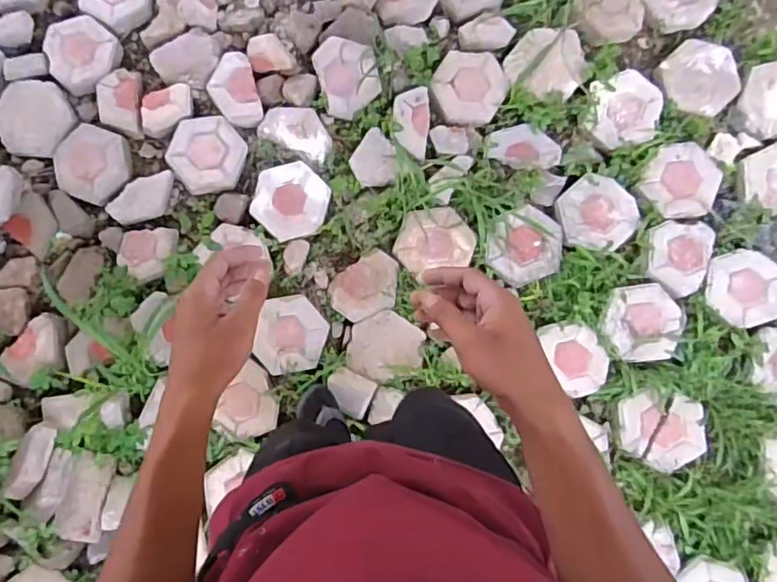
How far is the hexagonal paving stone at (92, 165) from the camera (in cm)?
152.1
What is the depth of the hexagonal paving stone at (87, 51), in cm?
159.8
